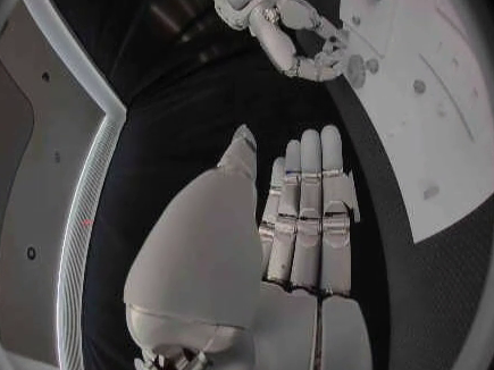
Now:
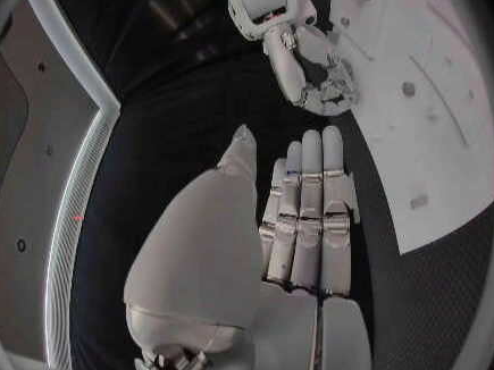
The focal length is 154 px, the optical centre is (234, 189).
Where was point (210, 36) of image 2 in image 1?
[214, 37]
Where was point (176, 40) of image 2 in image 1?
[179, 43]
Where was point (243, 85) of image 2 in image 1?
[249, 84]
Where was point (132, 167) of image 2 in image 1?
[140, 170]
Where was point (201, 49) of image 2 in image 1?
[204, 50]
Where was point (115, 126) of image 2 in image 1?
[122, 131]
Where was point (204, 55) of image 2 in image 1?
[207, 56]
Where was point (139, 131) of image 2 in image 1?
[146, 134]
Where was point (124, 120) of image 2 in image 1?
[130, 125]
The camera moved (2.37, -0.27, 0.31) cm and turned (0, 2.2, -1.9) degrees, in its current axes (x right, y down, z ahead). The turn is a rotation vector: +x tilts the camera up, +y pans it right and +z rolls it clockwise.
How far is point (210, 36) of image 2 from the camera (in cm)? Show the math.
Match in image 1: (214, 37)
Lens distortion: too large to triangulate
Depth by eye ~ 115.6 cm
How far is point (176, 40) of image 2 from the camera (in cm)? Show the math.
Match in image 1: (179, 43)
Lens distortion: too large to triangulate
Depth by eye ~ 112.4 cm
